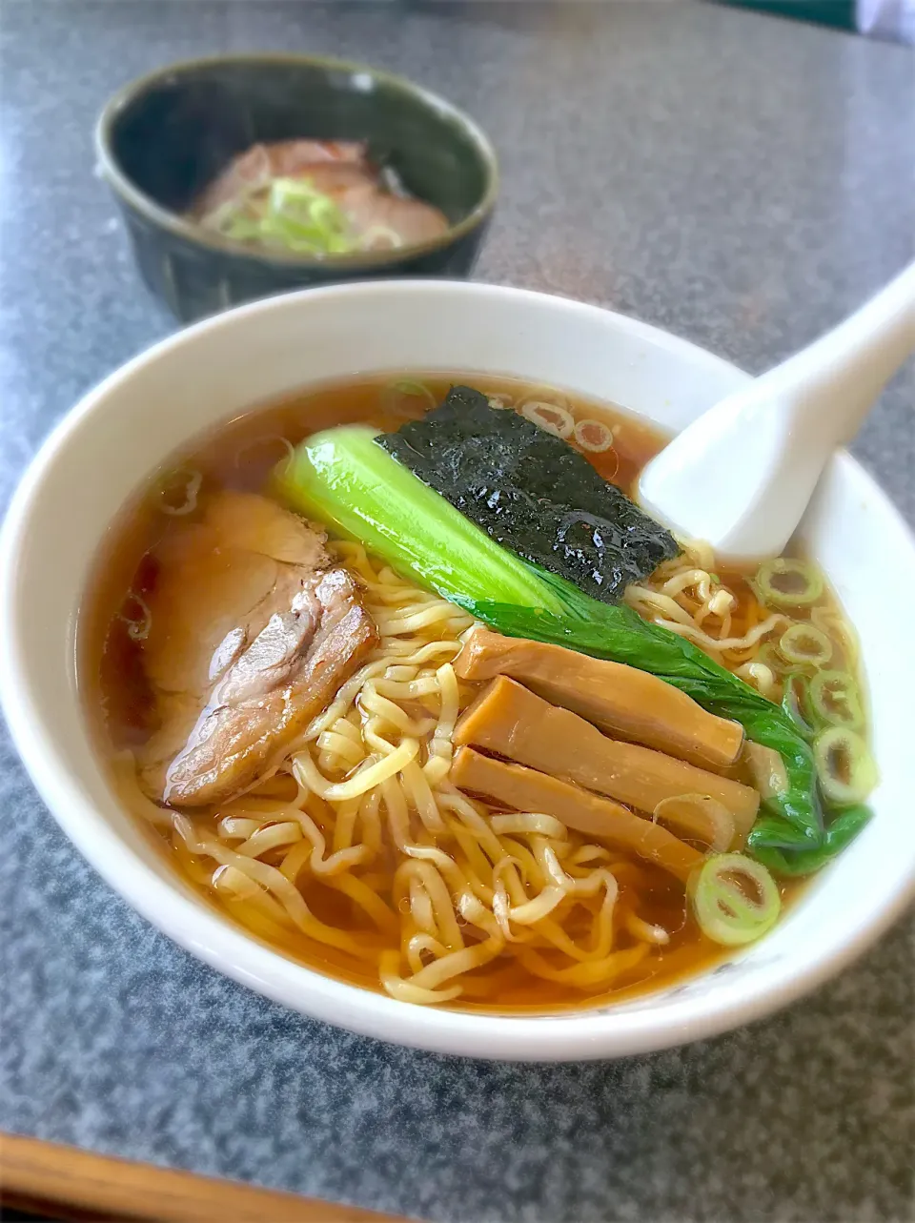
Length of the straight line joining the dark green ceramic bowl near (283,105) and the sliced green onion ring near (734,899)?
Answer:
Roughly 11 inches.
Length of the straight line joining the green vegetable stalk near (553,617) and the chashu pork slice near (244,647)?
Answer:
Roughly 3 inches.
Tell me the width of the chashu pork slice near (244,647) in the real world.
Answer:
Roughly 2 inches.
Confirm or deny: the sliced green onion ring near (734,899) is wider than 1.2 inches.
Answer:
No.
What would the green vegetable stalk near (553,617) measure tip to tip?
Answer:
Roughly 6 inches.
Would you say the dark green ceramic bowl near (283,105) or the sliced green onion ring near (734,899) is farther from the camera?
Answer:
The dark green ceramic bowl.
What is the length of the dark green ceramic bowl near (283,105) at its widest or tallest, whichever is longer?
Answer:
Roughly 5 inches.
